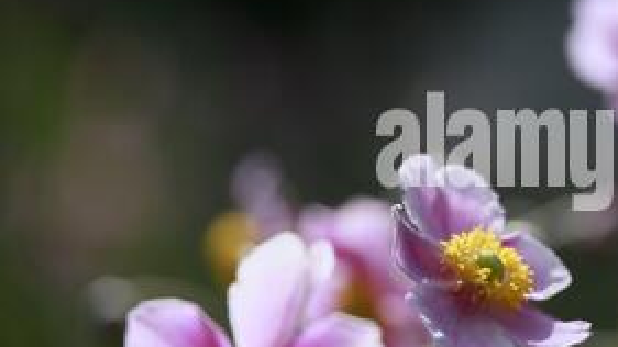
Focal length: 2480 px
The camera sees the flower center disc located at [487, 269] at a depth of 48 cm.
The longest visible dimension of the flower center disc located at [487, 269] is 2 cm.
